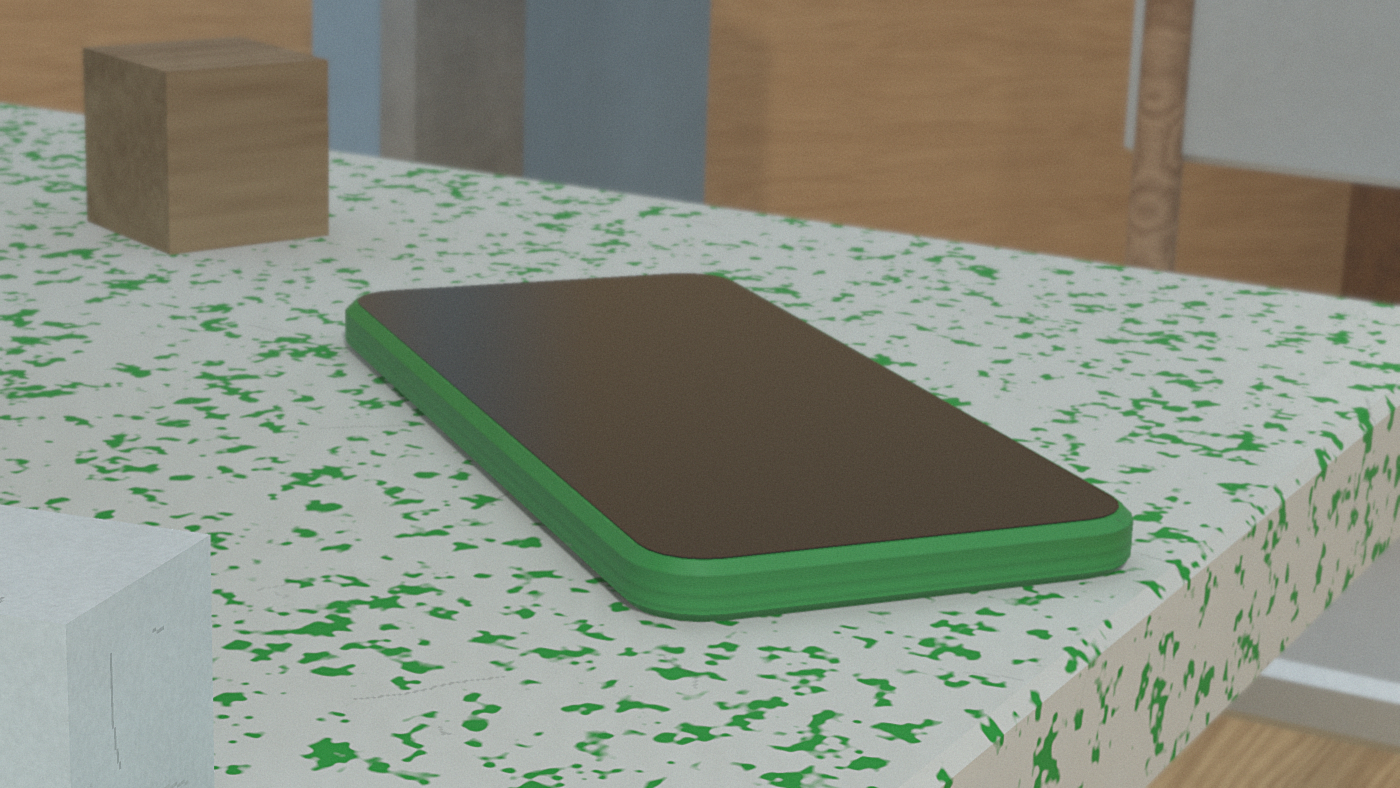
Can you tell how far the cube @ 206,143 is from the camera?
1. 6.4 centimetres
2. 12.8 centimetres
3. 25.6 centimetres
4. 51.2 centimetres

4.

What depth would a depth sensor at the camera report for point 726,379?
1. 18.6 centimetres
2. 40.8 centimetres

2.

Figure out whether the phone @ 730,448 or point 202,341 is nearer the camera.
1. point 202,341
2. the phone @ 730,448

2.

